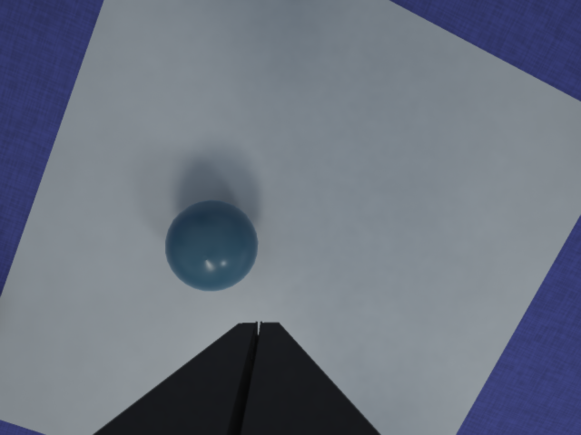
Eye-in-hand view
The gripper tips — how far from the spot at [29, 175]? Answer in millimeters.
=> ~255 mm.
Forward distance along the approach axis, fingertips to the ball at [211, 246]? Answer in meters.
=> ~0.099 m.
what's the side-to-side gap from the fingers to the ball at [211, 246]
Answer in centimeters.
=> Left by 3.7 cm.
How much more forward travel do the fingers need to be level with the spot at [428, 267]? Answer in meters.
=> ~0.172 m.
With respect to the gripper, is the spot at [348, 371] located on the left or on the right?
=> Right.
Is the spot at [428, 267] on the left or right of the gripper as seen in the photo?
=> Right.
